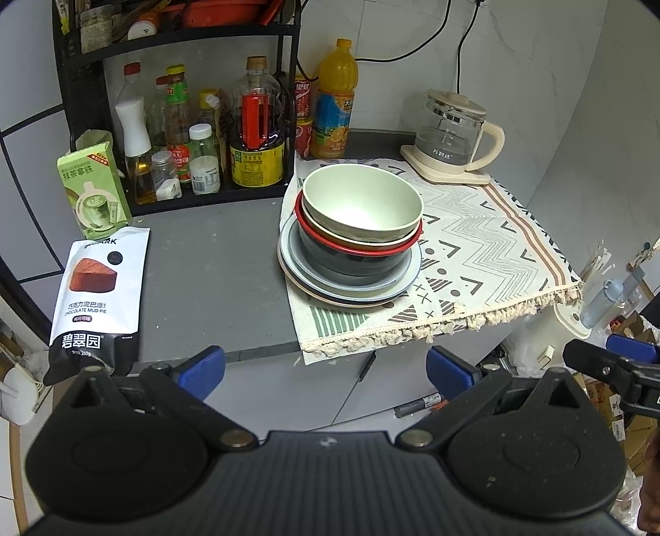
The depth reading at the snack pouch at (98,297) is 0.324 m.
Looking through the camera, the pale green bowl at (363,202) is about 0.431 m away.
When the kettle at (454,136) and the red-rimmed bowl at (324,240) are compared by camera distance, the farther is the kettle.
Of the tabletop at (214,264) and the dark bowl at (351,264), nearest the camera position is the dark bowl.
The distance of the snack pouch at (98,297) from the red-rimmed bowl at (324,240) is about 0.308 m.
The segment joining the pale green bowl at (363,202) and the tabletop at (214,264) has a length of 0.237 m.
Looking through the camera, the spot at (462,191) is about 0.658 m away.
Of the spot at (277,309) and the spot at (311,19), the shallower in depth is the spot at (277,309).
